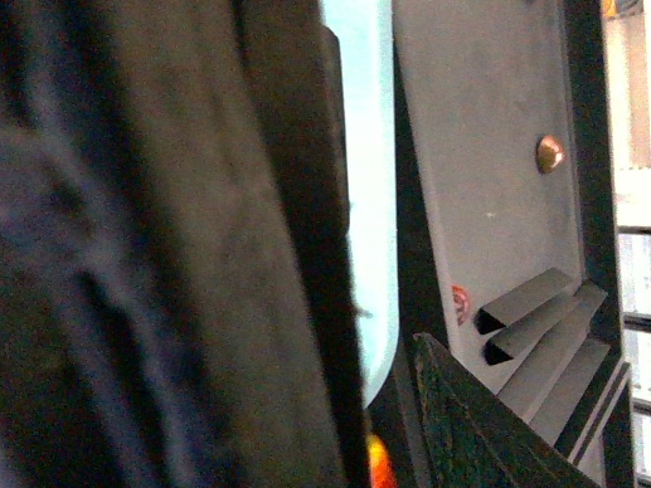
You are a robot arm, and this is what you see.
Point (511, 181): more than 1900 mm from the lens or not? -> No
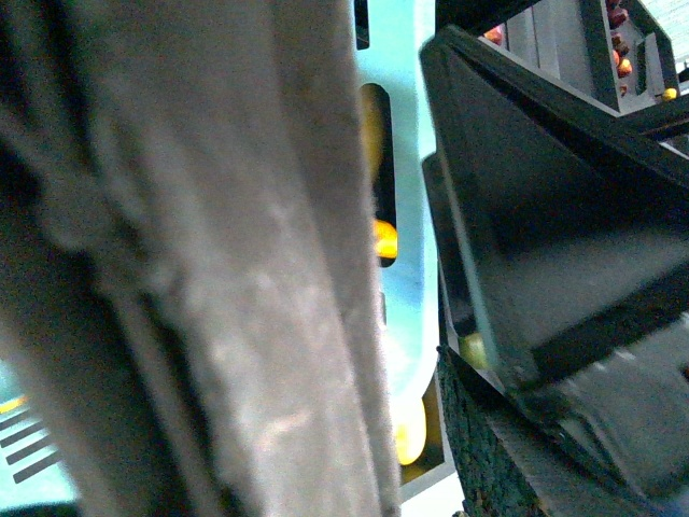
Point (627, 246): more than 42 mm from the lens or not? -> Yes
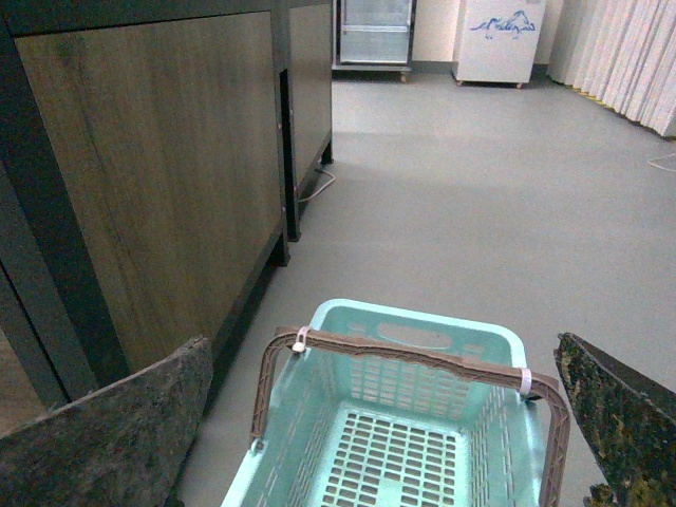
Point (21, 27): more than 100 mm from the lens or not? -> Yes
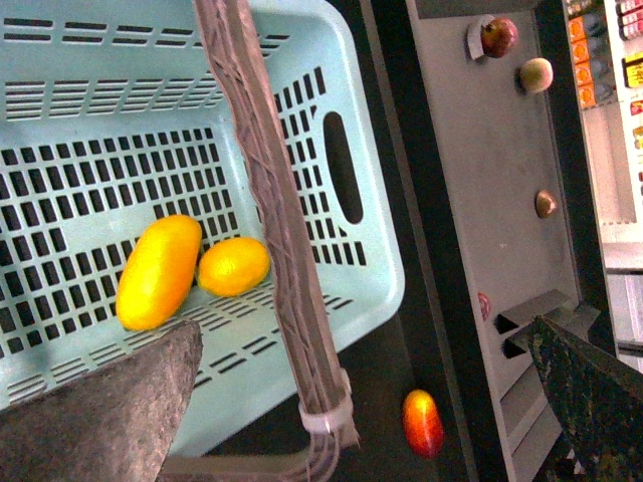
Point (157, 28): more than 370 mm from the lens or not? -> No
